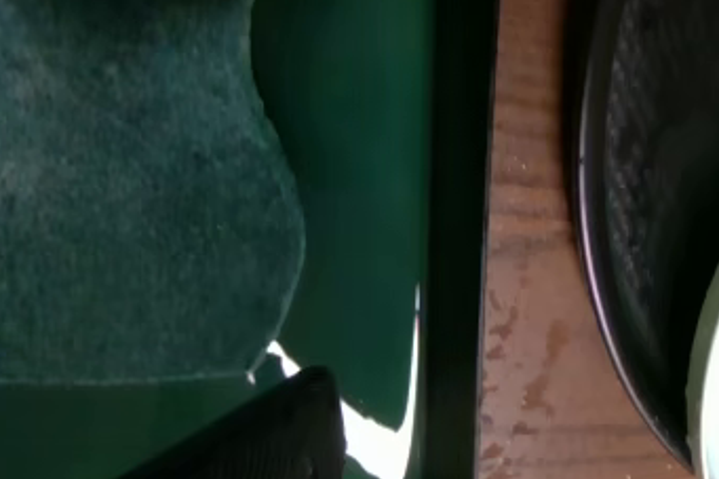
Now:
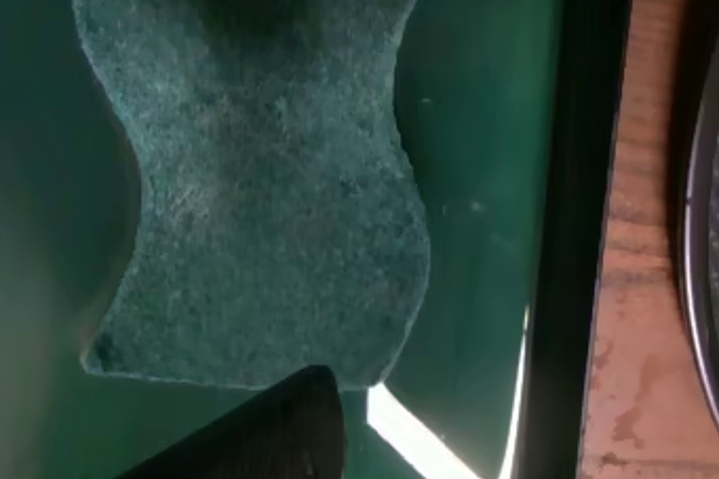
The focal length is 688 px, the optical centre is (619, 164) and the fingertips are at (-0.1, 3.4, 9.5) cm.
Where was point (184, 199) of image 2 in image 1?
[3, 179]
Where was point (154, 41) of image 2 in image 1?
out of view
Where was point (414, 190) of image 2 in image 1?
[281, 161]
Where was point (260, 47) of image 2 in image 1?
[78, 5]
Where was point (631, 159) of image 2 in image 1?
[522, 121]
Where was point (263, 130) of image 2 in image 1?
[91, 98]
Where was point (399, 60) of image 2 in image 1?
[254, 21]
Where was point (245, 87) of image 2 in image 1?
[64, 50]
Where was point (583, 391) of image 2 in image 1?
[477, 368]
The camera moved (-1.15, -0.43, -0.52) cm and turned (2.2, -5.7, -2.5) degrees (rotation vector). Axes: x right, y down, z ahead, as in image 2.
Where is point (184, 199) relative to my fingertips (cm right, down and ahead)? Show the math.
Match in image 1: (3, 179)
Lens distortion: small
Corrected for the turn = (3, 179) rotated by (-2.2, 5.7, 2.5) degrees = (116, 180)
Disparity in x = 116 - 184 = -68 px
Pixels from centre = 116 - 619 = -503 px
Depth = (focal length · move right - pixels from centre · move ahead) / disparity = (688 · (-1.15) - (-503) · (-0.52)) / (-68) = (-791.2 - 261.56) / (-68) = -1052.76 / (-68) = 15.5 cm
Right of the camera ≈ -10.0 cm
Down from the camera ≈ 0.8 cm
Offset = (right, down, depth) - fingertips = (-10.0, 0.8, 15.5) - (-0.1, 3.4, 9.5) = (-9.9, -2.6, 6.0) cm
Is that point where the fingertips would close? no
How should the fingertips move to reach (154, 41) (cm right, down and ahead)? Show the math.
Match in image 1: out of view, so can't triangulate
Depth by eye ≈ 13.8 cm
Right of the camera ≈ -9.5 cm
Down from the camera ≈ -2.5 cm
Offset = (right, down, depth) - fingertips = (-9.5, -2.5, 13.8) - (-0.1, 3.4, 9.5) = (-9.4, -5.9, 4.3) cm
Is that point where the fingertips would close? no
